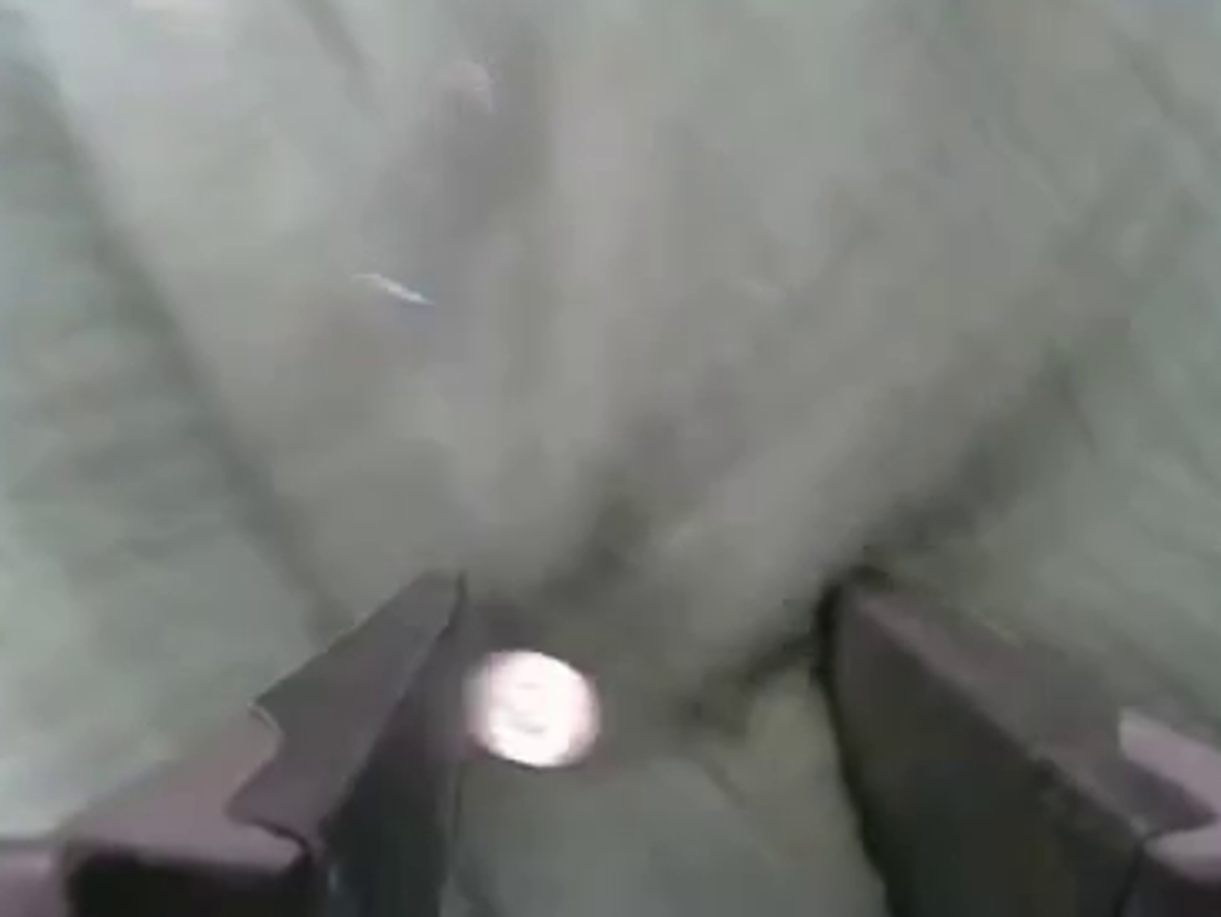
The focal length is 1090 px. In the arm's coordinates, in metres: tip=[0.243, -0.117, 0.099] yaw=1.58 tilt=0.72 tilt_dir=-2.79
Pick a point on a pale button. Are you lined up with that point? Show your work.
Pale button: at (540, 707)
Where the gripper would land if it went straight down: (648, 640)
Gap right in the picture ≈ -0.011 m
Gap up in the picture ≈ -0.007 m
Picture right, in the arm's axes = (cos(yaw), sin(yaw)) = (cos(1.58), sin(1.58)) = (-0.009, 1.000)
Picture up, in the arm's axes = (-sin(yaw), cos(yaw)) = (-1.000, -0.009)
Move = gap right · picture right + gap up · picture up = -0.011 · (-0.009, 1.000) + (-0.007) · (-1.000, -0.009) = (0.007, -0.011) m
New position = tip + move = (0.243, -0.117) + (0.007, -0.011) = (0.250, -0.128) m
Distance to move = √(0.007² + (-0.011)²) = 0.013 m
Lined up (within 0.02 m)? 0.013 < 0.02, so yes
